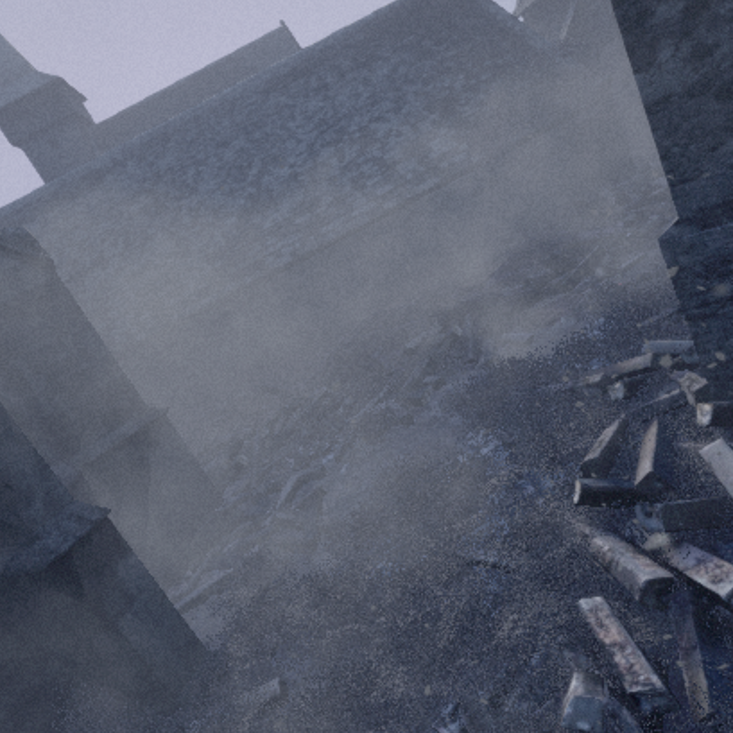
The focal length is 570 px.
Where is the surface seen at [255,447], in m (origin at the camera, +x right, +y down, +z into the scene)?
(-2.19, 1.62, 11.36)

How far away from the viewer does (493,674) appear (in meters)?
4.17

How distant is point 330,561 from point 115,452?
3701 millimetres

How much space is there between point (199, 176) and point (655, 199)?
47.6ft

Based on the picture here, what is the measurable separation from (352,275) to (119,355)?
7405mm

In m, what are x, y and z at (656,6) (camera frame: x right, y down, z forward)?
(2.13, -2.63, 4.26)

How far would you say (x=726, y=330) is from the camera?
5.07 m

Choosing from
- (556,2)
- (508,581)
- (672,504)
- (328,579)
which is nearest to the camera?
(672,504)

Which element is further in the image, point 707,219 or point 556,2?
point 556,2

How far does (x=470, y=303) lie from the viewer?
12.2m

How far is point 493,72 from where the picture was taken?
1937 cm

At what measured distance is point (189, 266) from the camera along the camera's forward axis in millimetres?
18360

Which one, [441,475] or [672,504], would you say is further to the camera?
[441,475]

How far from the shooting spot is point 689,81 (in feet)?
14.3

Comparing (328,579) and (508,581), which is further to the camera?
(328,579)

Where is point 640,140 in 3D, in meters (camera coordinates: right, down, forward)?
(11.29, -9.23, 23.69)

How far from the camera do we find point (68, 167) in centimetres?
3197

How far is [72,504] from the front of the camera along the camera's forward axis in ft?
17.7

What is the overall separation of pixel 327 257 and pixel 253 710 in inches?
562

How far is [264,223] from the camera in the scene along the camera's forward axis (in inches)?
728

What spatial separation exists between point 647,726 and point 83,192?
77.1ft

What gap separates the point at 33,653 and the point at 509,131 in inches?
692

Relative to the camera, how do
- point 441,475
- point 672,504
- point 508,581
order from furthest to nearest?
point 441,475 > point 508,581 > point 672,504
